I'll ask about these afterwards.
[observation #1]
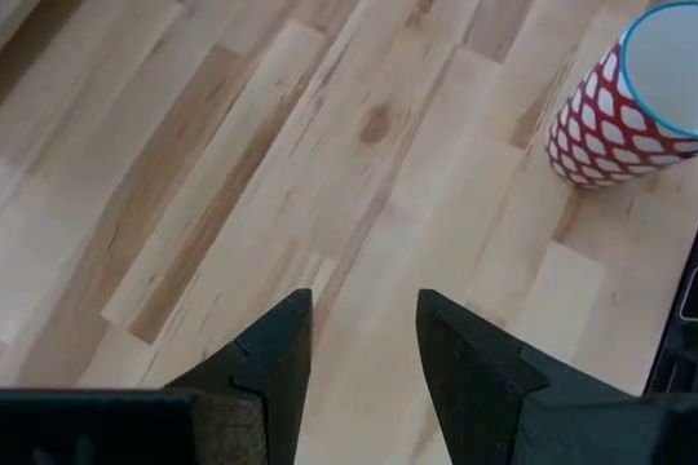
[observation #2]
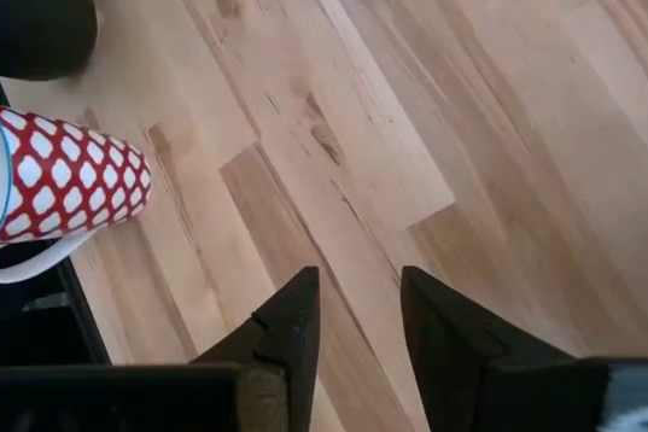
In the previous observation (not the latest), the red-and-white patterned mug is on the right.
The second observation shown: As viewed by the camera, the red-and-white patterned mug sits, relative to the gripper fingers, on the left.
